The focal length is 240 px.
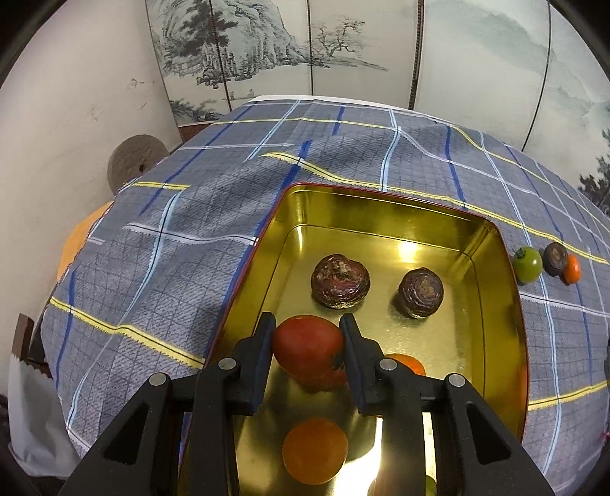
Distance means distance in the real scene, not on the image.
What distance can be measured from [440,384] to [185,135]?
1.814 m

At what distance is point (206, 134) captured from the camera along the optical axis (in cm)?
37.1

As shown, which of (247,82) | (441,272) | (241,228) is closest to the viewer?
(441,272)

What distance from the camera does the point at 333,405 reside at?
126 mm

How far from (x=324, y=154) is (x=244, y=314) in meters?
0.189

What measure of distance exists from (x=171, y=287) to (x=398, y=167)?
0.932 feet

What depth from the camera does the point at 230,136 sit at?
1.149 ft

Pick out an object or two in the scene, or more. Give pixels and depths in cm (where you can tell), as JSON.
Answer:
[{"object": "red tomato", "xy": [309, 349], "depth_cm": 9.1}, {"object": "small green tomato", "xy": [527, 263]}, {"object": "golden tin", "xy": [381, 214], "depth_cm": 17.8}, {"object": "dark fruit", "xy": [555, 258]}, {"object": "small orange fruit", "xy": [572, 269]}, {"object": "blue-grey checked cloth", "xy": [191, 214], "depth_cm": 20.5}]

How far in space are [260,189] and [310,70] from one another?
0.975 m

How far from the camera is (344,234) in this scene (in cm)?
20.1

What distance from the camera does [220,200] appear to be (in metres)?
0.213

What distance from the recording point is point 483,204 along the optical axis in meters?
0.228

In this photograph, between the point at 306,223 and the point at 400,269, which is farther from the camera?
the point at 306,223

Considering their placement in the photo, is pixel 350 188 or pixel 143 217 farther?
pixel 143 217

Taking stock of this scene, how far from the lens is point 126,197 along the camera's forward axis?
0.879ft

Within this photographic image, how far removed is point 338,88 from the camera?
802mm

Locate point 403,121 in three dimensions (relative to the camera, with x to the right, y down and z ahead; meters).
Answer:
(0.193, -0.269, 0.376)

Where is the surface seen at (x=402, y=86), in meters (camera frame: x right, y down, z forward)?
(0.345, -0.612, 0.622)
